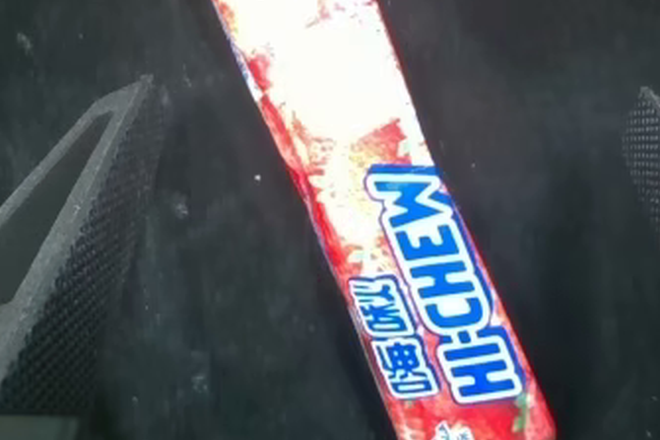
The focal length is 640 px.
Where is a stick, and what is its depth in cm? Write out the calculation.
Pixel: (359, 162)
Opposite edges: (305, 199), (428, 148)
Span in pixels = √((428 − 305)² + (199 − 148)²) = 133 px
Physical span ≈ 2.4 cm
Distance = focal length × physical span ÷ span in pixels = 640 × 2.4 ÷ 133 = 11.5 cm
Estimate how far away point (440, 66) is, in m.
0.135
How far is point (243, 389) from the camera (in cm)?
13.0
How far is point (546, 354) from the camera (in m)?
0.137
